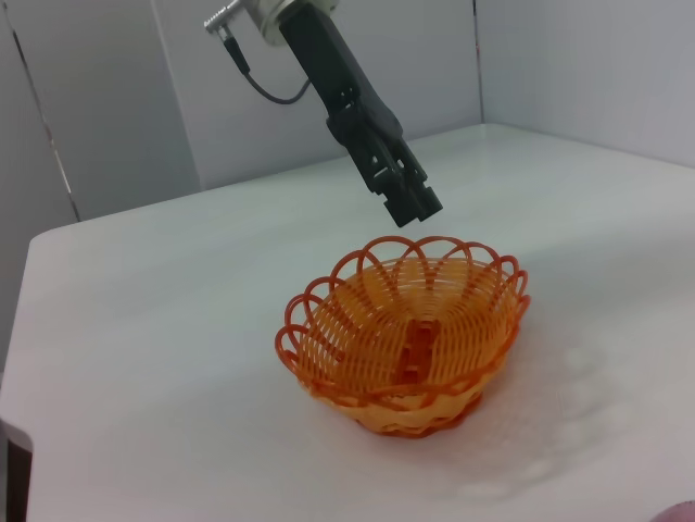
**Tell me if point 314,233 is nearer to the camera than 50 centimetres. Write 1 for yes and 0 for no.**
0

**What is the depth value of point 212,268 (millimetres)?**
573 millimetres

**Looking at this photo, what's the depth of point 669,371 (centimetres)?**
33.6 centimetres

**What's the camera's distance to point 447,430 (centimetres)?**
32.1 centimetres

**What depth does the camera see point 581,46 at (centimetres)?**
70.8 centimetres

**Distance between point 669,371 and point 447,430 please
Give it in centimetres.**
11.8 centimetres

